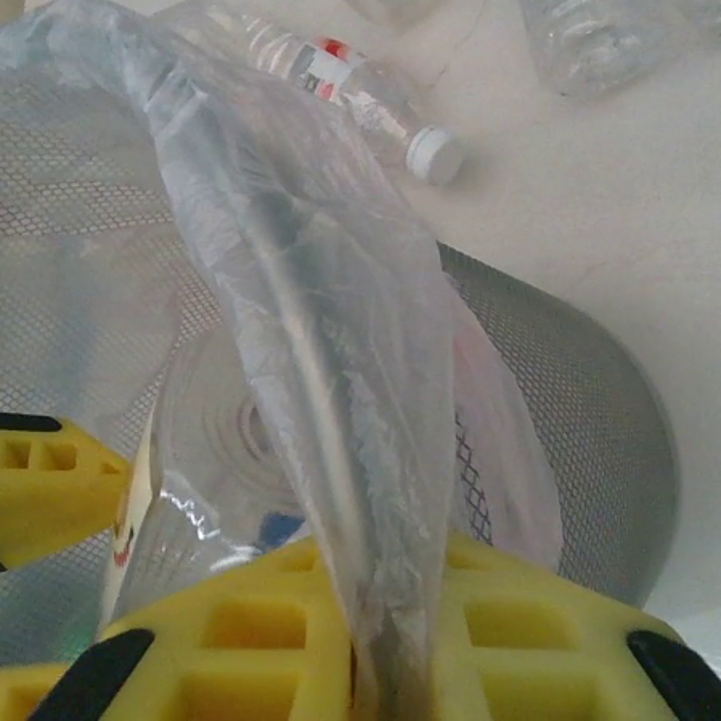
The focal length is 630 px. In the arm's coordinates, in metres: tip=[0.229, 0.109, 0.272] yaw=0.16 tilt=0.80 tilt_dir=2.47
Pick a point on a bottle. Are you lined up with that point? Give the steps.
Bottle: pixel (599, 18)
Spot straight below the gripper: (688, 445)
Error right in the picture ≈ -0.023 m
Error up in the picture ≈ 0.201 m
Picture right, in the arm's axes = (cos(yaw), sin(yaw)) = (cos(0.16), sin(0.16)) = (0.987, 0.159)
Picture up, in the arm's axes = (-sin(yaw), cos(yaw)) = (-0.159, 0.987)
Move = error right × picture right + error up × picture up = -0.023 × (0.987, 0.159) + 0.201 × (-0.159, 0.987) = (-0.055, 0.195) m
Target = tip + move = (0.229, 0.109) + (-0.055, 0.195) = (0.174, 0.304) m
Length of the move = √((-0.055)² + 0.195²) = 0.203 m
Lined up (within 0.02 m)? 0.203 ≥ 0.02, so no
